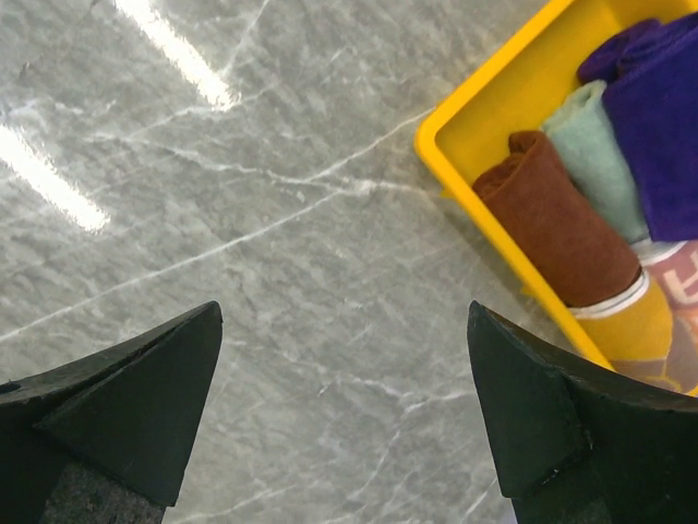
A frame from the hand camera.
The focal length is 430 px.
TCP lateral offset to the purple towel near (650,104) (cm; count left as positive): -20.9
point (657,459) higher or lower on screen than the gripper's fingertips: lower
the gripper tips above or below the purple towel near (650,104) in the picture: below
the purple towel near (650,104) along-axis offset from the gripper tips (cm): 19.4
